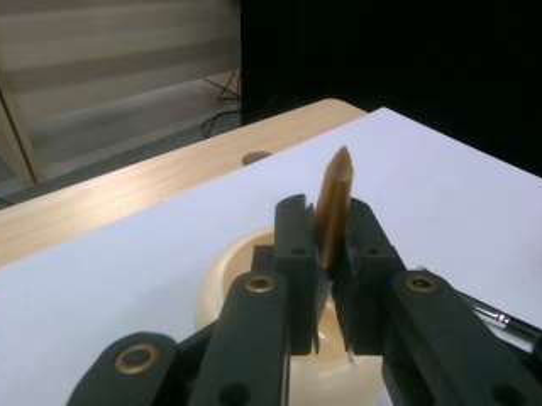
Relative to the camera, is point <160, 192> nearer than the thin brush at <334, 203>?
No.
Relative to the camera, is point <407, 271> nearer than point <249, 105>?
Yes.
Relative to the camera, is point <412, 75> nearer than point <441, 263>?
No.
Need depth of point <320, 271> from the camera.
As far as I can tell, point <320, 271> is 90 mm from the camera.
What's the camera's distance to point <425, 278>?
From the lens, point <425, 278> is about 71 mm away.
